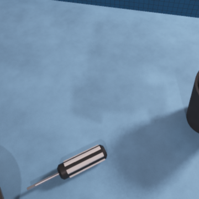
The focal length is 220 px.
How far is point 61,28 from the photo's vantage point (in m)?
0.452

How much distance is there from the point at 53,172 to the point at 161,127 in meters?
0.164

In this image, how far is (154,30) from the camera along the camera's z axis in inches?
17.15

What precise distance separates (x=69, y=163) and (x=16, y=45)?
0.852 ft

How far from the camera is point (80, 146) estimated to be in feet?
1.048

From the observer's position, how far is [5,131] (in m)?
0.340

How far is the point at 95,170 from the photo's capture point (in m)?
0.300

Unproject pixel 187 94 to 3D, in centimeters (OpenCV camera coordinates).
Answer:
(14.6, -0.9, 35.3)

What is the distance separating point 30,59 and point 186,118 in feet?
0.937

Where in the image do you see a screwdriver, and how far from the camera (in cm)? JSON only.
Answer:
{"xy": [77, 164], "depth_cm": 28.5}

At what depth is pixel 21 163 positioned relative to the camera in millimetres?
313

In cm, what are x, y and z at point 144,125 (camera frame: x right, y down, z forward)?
(6.8, 3.9, 32.9)

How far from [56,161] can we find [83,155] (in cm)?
4.5

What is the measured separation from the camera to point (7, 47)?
1.412ft

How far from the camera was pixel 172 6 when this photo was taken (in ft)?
2.016
